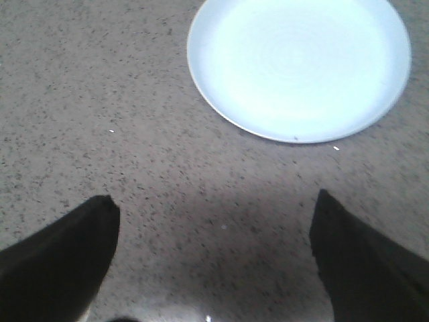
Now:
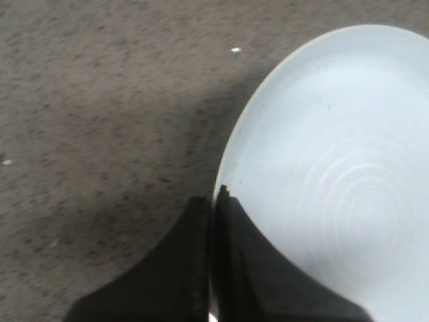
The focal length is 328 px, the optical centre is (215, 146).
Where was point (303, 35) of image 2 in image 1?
out of view
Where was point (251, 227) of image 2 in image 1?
on the gripper
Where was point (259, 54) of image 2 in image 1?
out of view
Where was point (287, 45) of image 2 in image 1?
out of view
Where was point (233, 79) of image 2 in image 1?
out of view
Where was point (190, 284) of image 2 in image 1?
on the gripper
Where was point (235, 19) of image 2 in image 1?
out of view
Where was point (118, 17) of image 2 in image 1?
out of view
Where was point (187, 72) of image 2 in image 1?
out of view
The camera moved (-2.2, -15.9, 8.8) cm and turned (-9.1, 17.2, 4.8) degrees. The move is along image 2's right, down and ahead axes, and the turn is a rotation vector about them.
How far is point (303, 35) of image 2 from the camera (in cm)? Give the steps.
Match in image 1: out of view, so can't triangulate
Depth ≈ 24.1 cm
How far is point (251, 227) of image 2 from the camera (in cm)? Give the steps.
Match in image 1: it moves with the camera, so can't triangulate
Depth ≈ 9.7 cm
